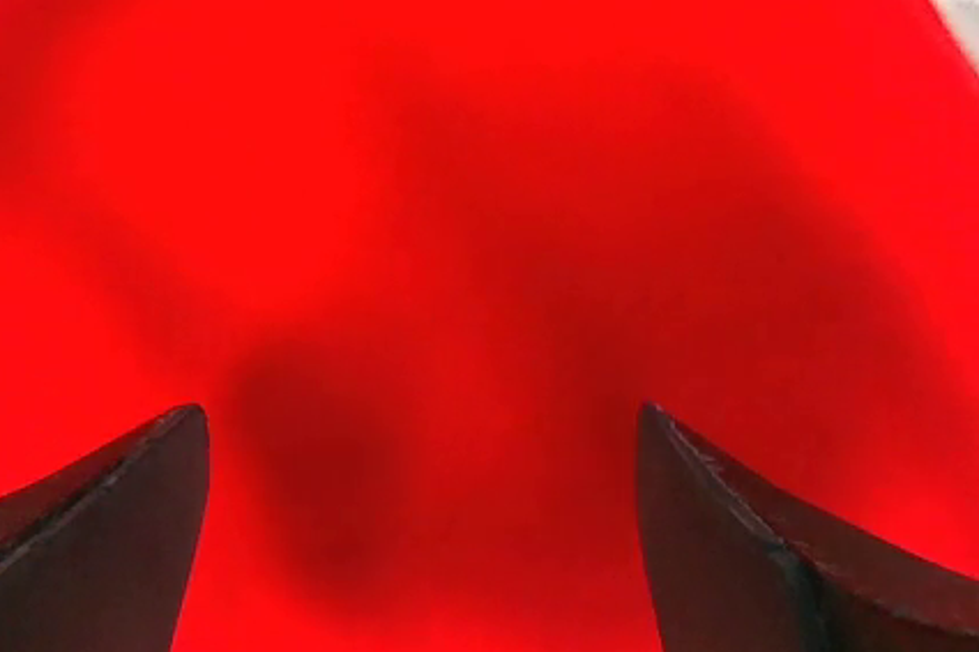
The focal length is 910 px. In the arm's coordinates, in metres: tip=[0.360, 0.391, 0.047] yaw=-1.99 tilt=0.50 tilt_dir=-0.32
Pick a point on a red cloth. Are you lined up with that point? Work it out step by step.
Red cloth: at (418, 120)
Where the gripper would land: (430, 363)
Error right in the picture ≈ -0.002 m
Error up in the picture ≈ 0.046 m
Picture right, in the arm's axes = (cos(yaw), sin(yaw)) = (cos(-1.99), sin(-1.99)) = (-0.407, -0.913)
Picture up, in the arm's axes = (-sin(yaw), cos(yaw)) = (0.913, -0.407)
Move = error right × picture right + error up × picture up = -0.002 × (-0.407, -0.913) + 0.046 × (0.913, -0.407) = (0.043, -0.017) m
Goal = tip + move = (0.360, 0.391) + (0.043, -0.017) = (0.403, 0.374) m
Distance to move = √(0.043² + (-0.017)²) = 0.046 m
Lined up (within 0.02 m)? 0.046 ≥ 0.02, so no
